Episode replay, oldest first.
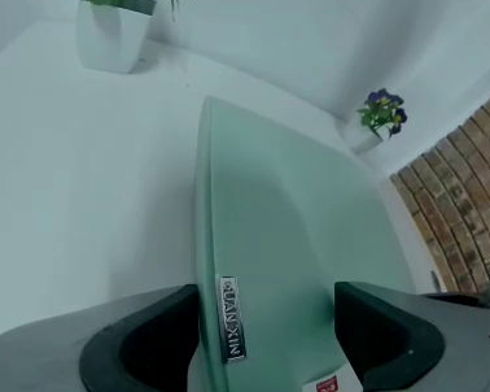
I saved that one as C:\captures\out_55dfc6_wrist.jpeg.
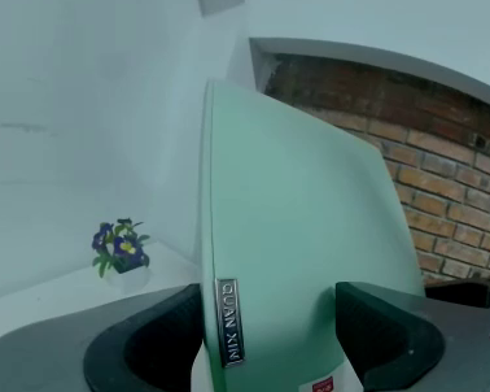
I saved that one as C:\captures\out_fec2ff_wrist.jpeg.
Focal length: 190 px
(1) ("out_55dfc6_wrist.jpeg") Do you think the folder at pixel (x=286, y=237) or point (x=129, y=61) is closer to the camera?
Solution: The folder at pixel (x=286, y=237) is closer to the camera.
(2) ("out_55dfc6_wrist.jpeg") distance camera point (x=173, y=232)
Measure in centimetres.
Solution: Maybe 12.4 centimetres.
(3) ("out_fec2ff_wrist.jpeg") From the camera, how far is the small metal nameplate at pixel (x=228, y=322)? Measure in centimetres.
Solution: Roughly 8.1 centimetres.
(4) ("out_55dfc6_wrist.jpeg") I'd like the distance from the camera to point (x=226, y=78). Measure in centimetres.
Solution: The depth is 27.2 centimetres.
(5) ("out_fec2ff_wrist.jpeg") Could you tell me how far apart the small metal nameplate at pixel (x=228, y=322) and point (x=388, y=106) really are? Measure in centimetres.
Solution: Around 66.0 centimetres.
